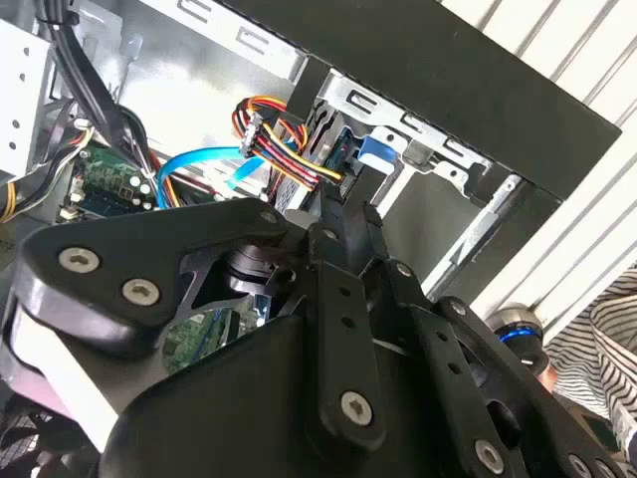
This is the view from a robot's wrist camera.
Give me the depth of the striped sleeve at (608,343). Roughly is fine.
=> 636 mm
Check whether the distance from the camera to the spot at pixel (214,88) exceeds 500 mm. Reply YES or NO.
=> NO
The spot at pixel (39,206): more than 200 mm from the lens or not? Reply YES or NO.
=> YES
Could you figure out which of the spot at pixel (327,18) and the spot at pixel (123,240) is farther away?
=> the spot at pixel (327,18)
